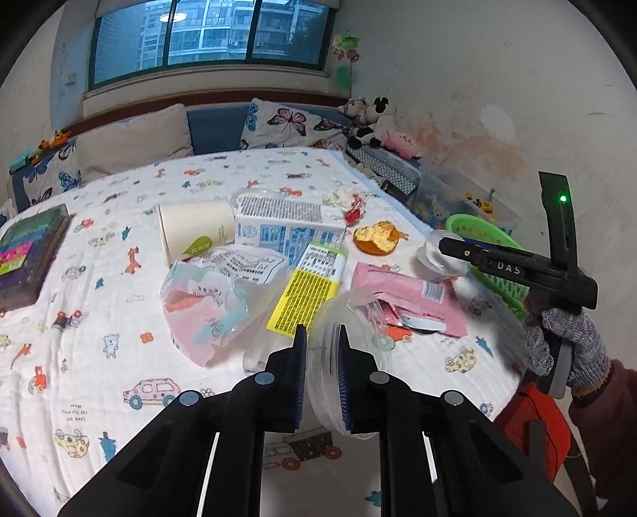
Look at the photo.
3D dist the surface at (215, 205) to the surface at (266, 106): 112 centimetres
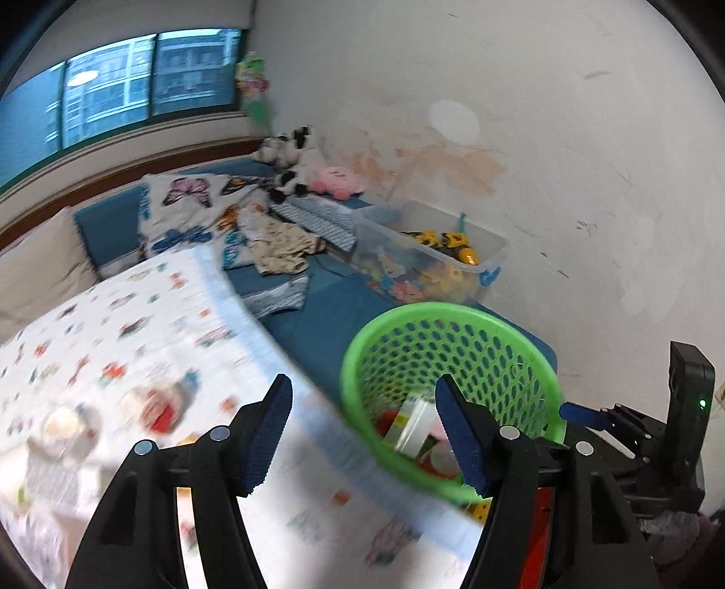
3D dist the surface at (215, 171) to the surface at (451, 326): 123 centimetres
